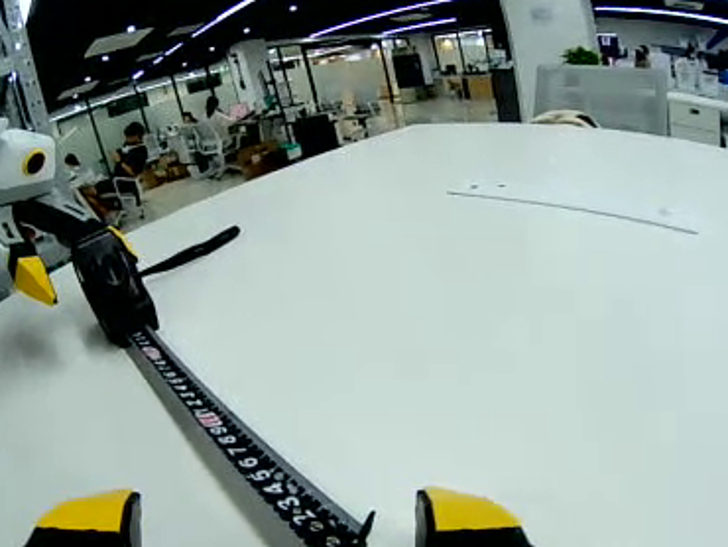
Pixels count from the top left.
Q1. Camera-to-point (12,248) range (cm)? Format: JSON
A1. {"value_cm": 25.5}

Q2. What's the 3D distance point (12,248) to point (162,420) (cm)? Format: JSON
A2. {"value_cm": 21.4}

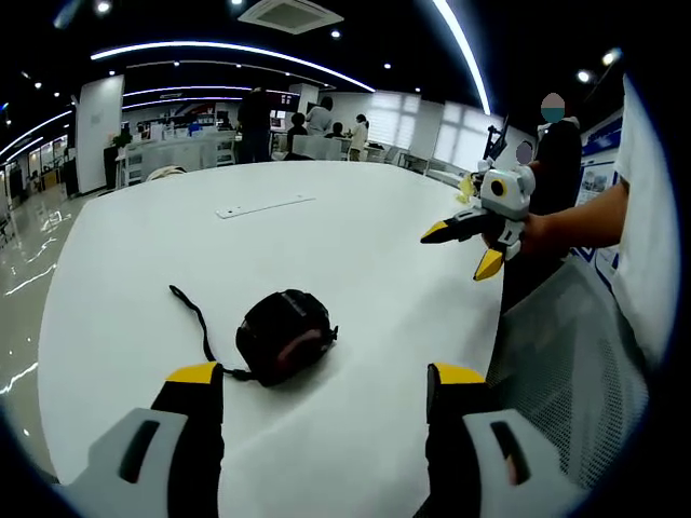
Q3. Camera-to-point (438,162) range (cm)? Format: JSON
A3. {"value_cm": 467.0}

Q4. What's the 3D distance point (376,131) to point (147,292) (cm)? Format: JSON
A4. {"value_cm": 658.9}

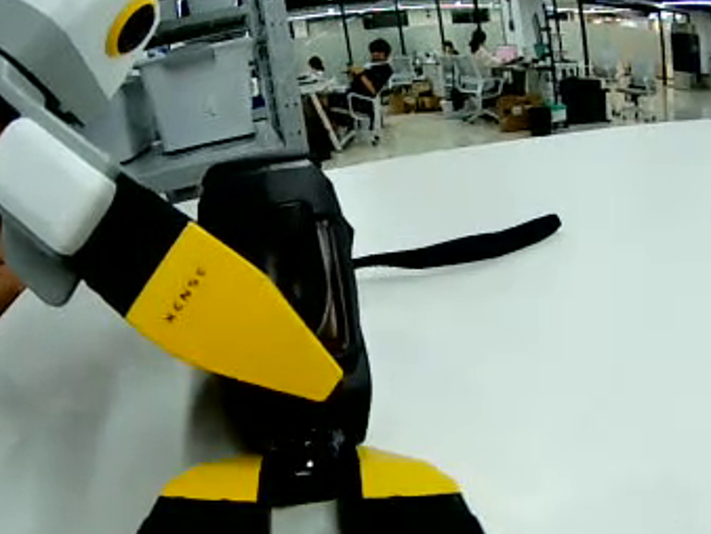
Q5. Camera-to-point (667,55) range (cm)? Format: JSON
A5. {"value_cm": 443.0}

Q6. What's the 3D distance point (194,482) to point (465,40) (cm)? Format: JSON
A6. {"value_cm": 609.1}

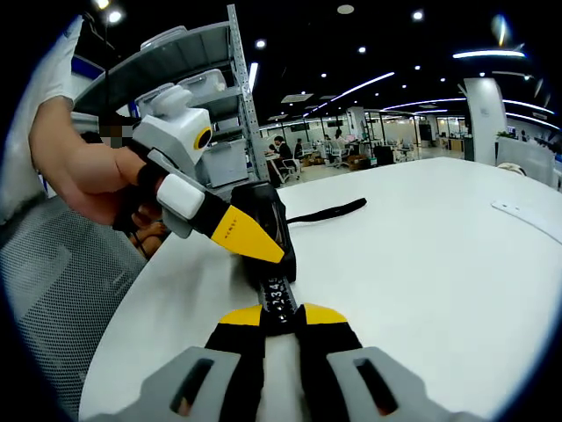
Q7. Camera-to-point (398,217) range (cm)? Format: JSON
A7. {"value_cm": 21.9}

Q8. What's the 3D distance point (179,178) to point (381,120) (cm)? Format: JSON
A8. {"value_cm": 640.7}

